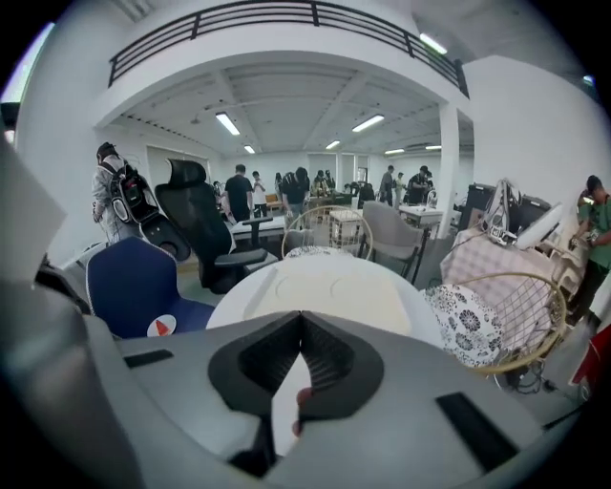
The camera is separated from the surface at (373,229) by 93.1 cm.
Of the two, the surface at (383,280) and the surface at (381,298), the farther is the surface at (383,280).
Along the camera's viewing axis, the surface at (263,338) is 6.9 cm out.
The range from the camera to the surface at (320,290) is 24.6 cm.
The surface at (407,290) lies at roughly 30.2 cm from the camera.
From the viewpoint of this photo, the surface at (233,297) is 34.1 cm away.
